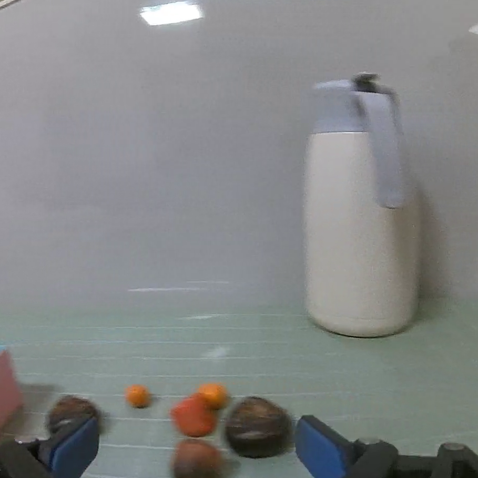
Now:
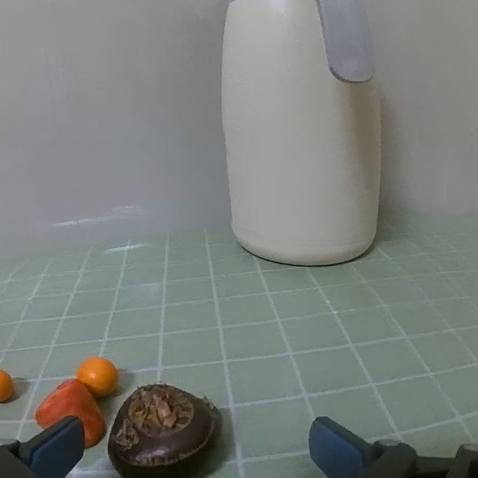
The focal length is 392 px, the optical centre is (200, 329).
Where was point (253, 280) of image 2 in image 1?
[319, 344]
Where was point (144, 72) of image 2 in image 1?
[246, 175]
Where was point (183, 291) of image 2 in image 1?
[269, 349]
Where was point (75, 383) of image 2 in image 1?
[197, 398]
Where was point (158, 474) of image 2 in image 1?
[254, 447]
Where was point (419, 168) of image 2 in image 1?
[457, 259]
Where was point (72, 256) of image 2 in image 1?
[181, 316]
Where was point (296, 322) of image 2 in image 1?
[347, 374]
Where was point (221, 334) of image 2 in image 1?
[295, 378]
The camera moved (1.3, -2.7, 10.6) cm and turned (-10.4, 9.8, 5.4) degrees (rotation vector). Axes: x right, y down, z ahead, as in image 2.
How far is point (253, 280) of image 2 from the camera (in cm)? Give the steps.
Match in image 1: (319, 344)
Lens distortion: too large to triangulate
Estimated depth ~ 28.2 cm
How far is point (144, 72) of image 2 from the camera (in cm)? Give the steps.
Match in image 1: (246, 175)
Lens distortion: too large to triangulate
Estimated depth ~ 31.7 cm
